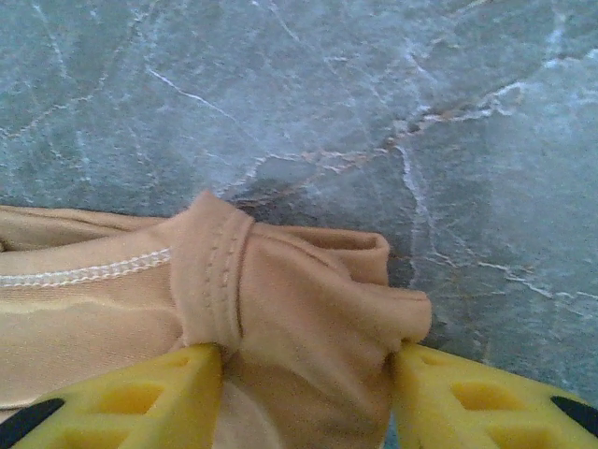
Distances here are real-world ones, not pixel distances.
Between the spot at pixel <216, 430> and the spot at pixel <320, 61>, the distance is 9.8 centimeters.
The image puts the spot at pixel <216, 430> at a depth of 9.7 centimeters.
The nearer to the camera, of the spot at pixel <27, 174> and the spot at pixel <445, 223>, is the spot at pixel <445, 223>.
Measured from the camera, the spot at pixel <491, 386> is 7.0 centimeters away.
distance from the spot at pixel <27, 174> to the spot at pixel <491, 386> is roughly 14.5 centimeters
